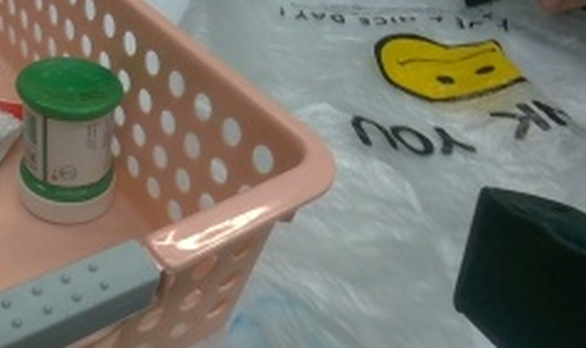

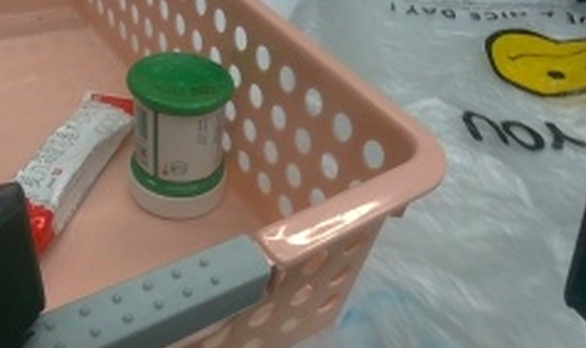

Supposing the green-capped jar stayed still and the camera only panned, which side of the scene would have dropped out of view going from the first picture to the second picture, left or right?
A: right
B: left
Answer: A
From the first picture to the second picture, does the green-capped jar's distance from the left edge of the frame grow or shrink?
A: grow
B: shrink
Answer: A
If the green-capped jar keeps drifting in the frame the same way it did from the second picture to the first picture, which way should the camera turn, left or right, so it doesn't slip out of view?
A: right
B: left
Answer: B
